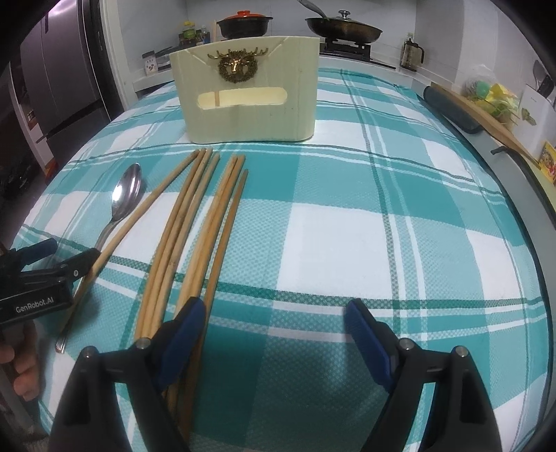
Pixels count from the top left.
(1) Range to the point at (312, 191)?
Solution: 17.7 centimetres
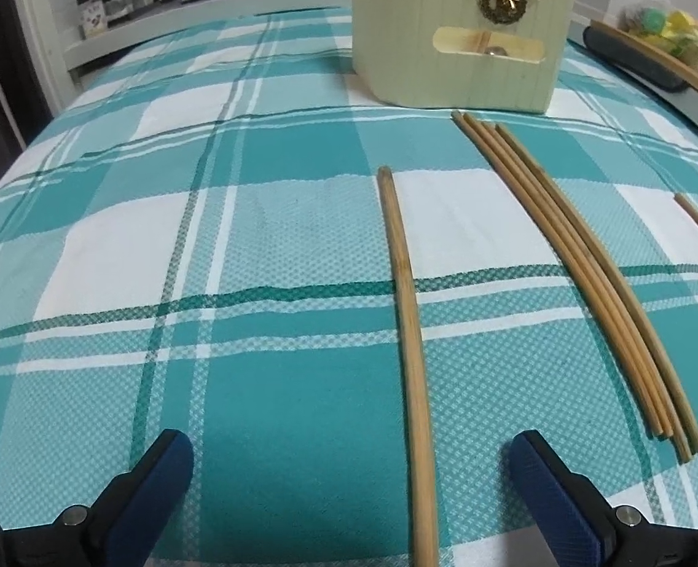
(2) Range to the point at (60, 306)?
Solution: 14.4 centimetres
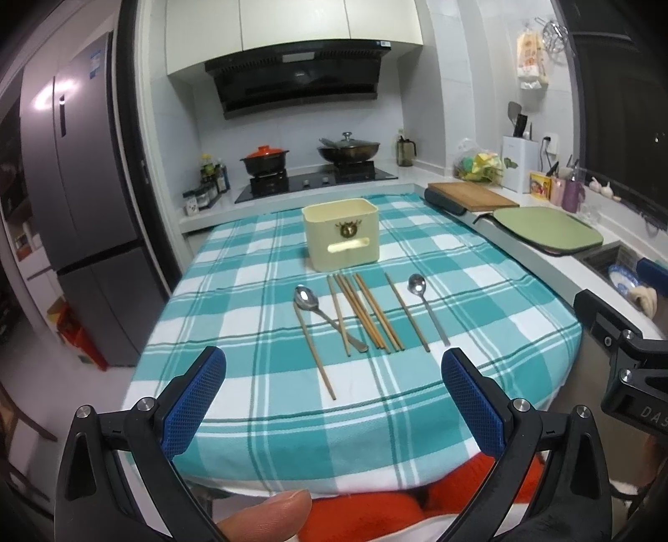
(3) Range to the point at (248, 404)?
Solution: 31.0 centimetres
